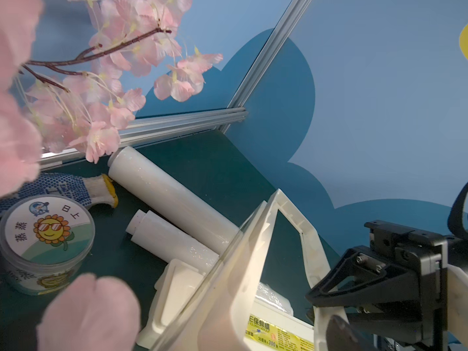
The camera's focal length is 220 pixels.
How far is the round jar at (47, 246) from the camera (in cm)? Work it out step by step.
Actual size ≈ 10.1 cm
Edges: (39, 196), (55, 290)
Size in the image = √((55 − 39)² + (290 − 196)²) = 95 px
Distance = focal length × actual size / size in the image = 220 × 10.1 / 95 = 23.4 cm
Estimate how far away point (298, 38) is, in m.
0.605
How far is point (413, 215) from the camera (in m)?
0.606
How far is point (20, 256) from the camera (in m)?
0.203
